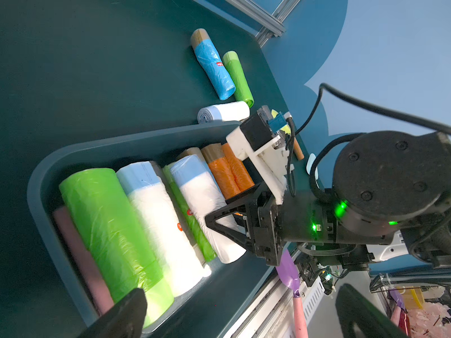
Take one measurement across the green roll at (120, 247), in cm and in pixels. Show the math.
Real span ≈ 14.2 cm
Edge pixels: (81, 171), (157, 318)
Span in the image = √((157 − 81)² + (318 − 171)²) = 165 px
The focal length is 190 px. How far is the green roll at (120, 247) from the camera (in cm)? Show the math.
Depth = focal length × real span ÷ span in the image = 190 × 14.2 ÷ 165 = 16.4 cm
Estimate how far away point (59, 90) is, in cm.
25.3
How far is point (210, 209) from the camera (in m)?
0.254
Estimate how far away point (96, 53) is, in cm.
30.2
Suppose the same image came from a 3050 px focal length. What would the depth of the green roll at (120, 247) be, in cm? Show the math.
Depth = focal length × real span ÷ span in the image = 3050 × 14.2 ÷ 165 = 262.5 cm
